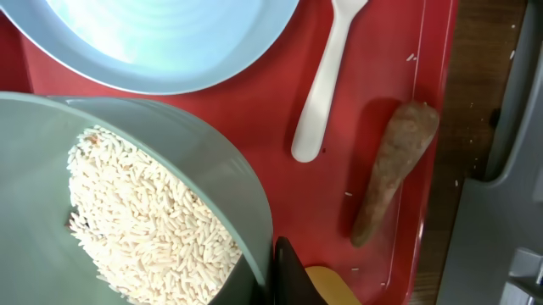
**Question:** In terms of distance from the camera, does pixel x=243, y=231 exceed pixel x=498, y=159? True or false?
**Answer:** False.

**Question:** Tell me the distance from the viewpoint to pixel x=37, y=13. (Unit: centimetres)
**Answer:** 16.5

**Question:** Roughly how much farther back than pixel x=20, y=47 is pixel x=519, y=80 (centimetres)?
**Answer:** 4.2

